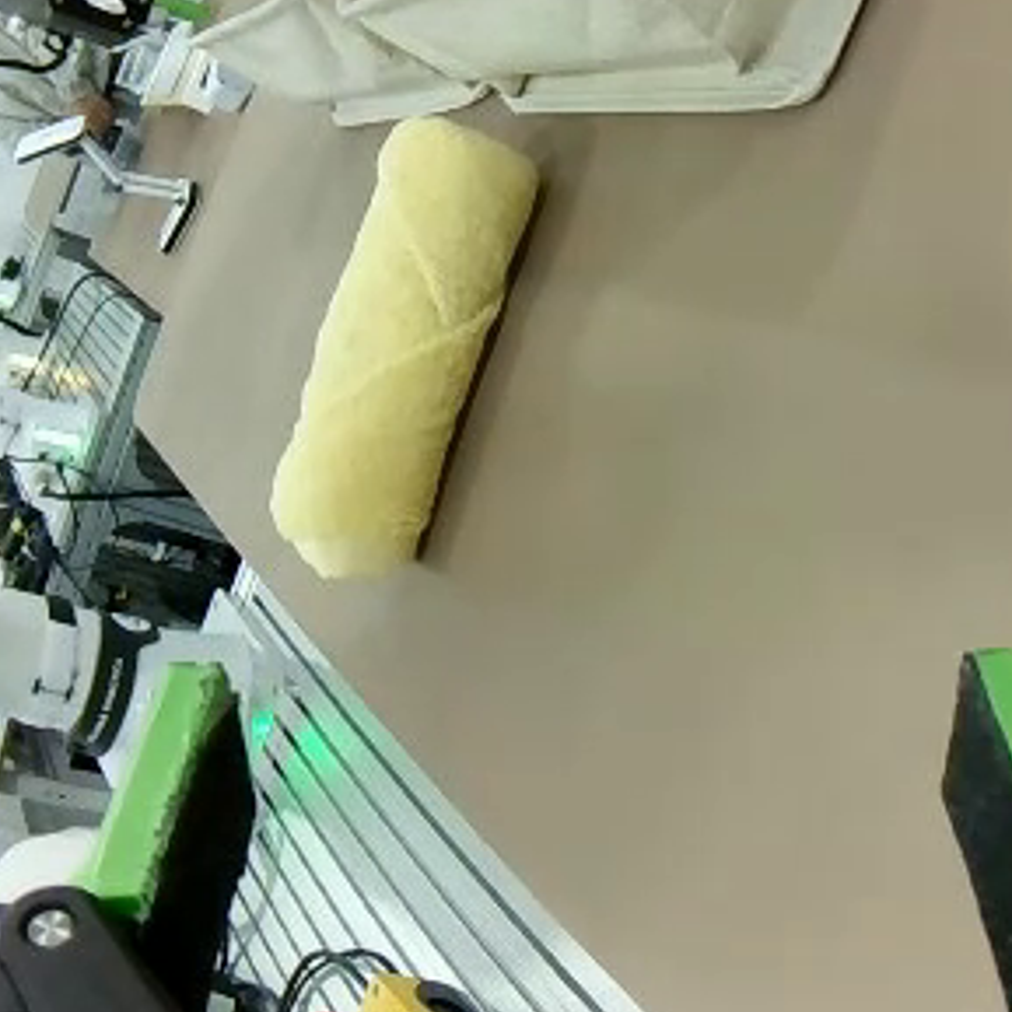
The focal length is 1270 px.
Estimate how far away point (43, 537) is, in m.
2.110
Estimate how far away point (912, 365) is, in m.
0.397
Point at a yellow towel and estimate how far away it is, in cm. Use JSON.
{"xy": [425, 278], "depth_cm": 59.0}
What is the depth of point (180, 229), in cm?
209.3
